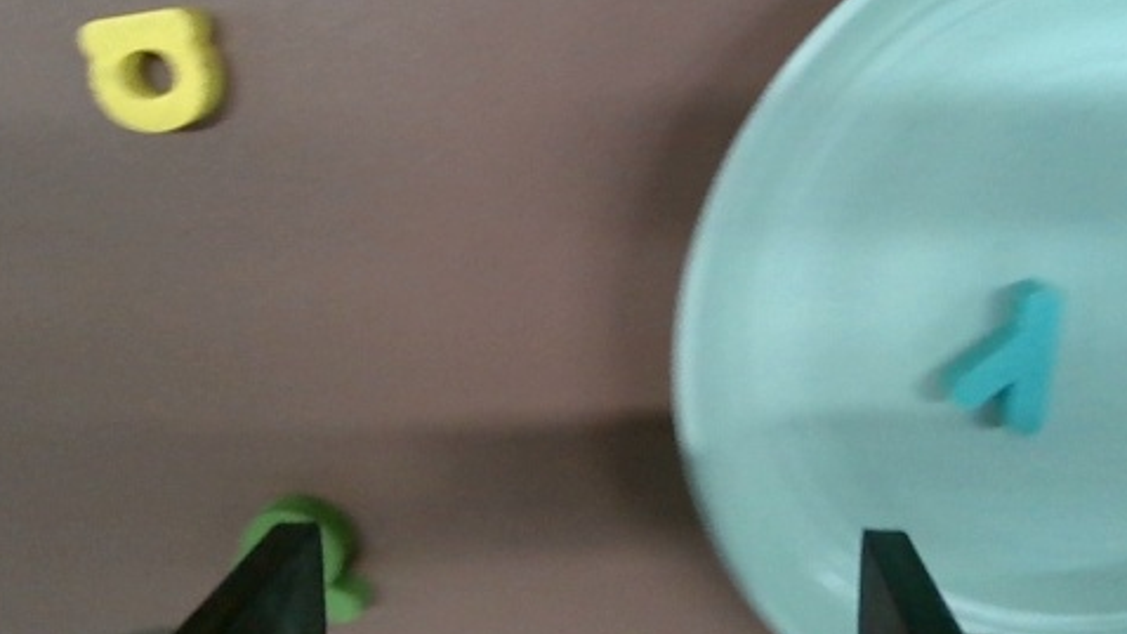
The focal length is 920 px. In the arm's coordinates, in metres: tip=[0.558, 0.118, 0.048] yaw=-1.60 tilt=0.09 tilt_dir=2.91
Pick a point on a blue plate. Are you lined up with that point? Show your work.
Blue plate: pixel (1121, 90)
Where the gripper would land: (615, 422)
Error right in the image: about 0.108 m
Error up in the image: about 0.078 m
Image right, in the arm's axes = (cos(yaw), sin(yaw)) = (cos(-1.60), sin(-1.60)) = (-0.029, -1.000)
Image up, in the arm's axes = (-sin(yaw), cos(yaw)) = (1.000, -0.029)
Move = error right * image right + error up * image up = 0.108 * (-0.029, -1.000) + 0.078 * (1.000, -0.029) = (0.075, -0.110) m
Goal = tip + move = (0.558, 0.118) + (0.075, -0.110) = (0.633, 0.008) m
Distance to move = sqrt(0.075^2 + (-0.110)^2) = 0.133 m
Lined up (within 0.02 m)? 0.133 >= 0.02, so no
